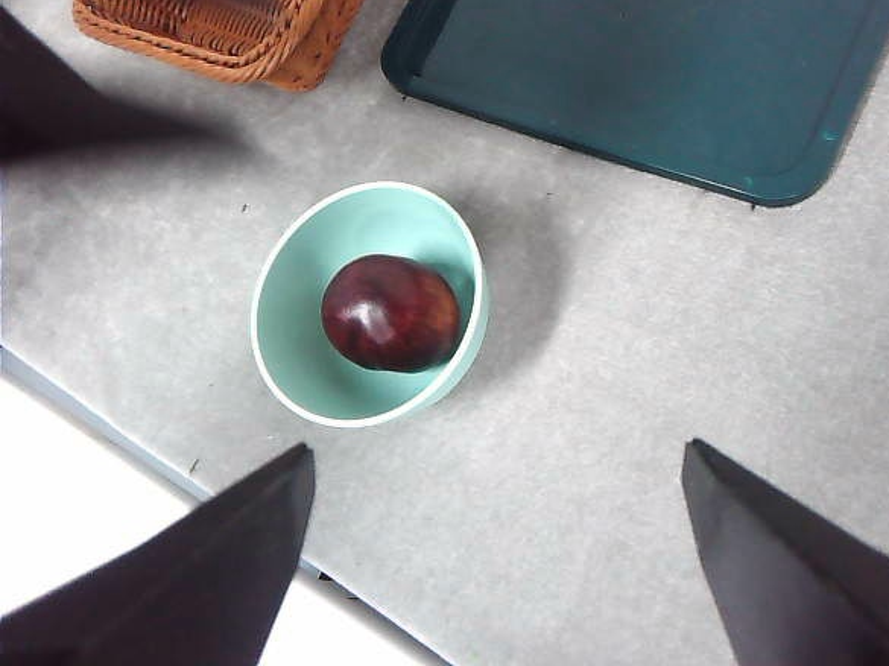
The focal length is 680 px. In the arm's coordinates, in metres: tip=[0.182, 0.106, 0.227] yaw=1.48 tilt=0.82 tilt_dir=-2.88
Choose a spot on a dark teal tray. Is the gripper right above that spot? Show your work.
Dark teal tray: at (654, 50)
Where the gripper would land: (660, 532)
Error right in the picture ≈ 0.019 m
Error up in the picture ≈ 0.247 m
Picture right, in the arm's axes = (cos(yaw), sin(yaw)) = (cos(1.48), sin(1.48)) = (0.091, 0.996)
Picture up, in the arm's axes = (-sin(yaw), cos(yaw)) = (-0.996, 0.091)
Move = error right × picture right + error up × picture up = 0.019 × (0.091, 0.996) + 0.247 × (-0.996, 0.091) = (-0.244, 0.041) m
Target = tip + move = (0.182, 0.106) + (-0.244, 0.041) = (-0.062, 0.147) m
Length of the move = √((-0.244)² + 0.041²) = 0.247 m
Lined up (within 0.02 m)? 0.247 ≥ 0.02, so no
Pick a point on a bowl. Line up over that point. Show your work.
Bowl: at (297, 348)
Where the gripper would land: (660, 532)
Error right in the picture ≈ -0.169 m
Error up in the picture ≈ 0.087 m
Picture right, in the arm's axes = (cos(yaw), sin(yaw)) = (cos(1.48), sin(1.48)) = (0.091, 0.996)
Picture up, in the arm's axes = (-sin(yaw), cos(yaw)) = (-0.996, 0.091)
Move = error right × picture right + error up × picture up = -0.169 × (0.091, 0.996) + 0.087 × (-0.996, 0.091) = (-0.102, -0.160) m
Target = tip + move = (0.182, 0.106) + (-0.102, -0.160) = (0.080, -0.054) m
Length of the move = √((-0.102)² + (-0.160)²) = 0.190 m
Lined up before the move (within 0.02 m)? 0.190 ≥ 0.02, so no
